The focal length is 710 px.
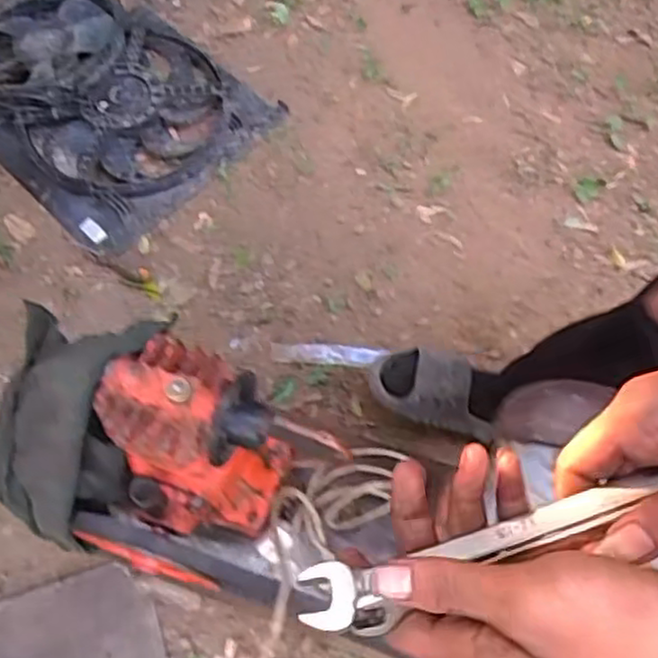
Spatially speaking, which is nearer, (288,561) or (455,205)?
(288,561)

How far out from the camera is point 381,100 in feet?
4.43

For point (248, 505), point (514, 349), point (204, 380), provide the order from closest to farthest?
point (204, 380), point (248, 505), point (514, 349)

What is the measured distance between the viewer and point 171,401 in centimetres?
55.6

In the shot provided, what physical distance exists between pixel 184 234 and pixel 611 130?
0.80 m

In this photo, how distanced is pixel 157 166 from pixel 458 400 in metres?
0.69

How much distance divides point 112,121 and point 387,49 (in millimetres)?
543

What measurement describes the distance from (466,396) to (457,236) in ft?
1.13

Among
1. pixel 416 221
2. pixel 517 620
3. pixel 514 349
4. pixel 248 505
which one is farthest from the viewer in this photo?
pixel 416 221

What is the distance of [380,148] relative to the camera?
52.12 inches

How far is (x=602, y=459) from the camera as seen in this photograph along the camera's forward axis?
30.7 centimetres

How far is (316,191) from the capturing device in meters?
1.29

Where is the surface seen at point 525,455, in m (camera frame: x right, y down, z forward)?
(0.158, 0.102, 0.575)

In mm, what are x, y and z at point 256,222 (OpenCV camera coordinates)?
(-127, -185, 1249)

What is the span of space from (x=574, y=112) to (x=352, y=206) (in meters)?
0.46

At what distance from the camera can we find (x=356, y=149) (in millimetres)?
1327

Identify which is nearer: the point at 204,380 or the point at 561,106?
the point at 204,380

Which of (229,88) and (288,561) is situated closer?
(288,561)

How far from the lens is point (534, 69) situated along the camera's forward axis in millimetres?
1390

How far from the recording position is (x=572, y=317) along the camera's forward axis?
3.817 ft

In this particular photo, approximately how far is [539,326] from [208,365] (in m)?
0.73

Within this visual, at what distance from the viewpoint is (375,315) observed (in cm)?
117.8

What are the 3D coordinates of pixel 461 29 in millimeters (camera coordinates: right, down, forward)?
(259, -587, 1425)
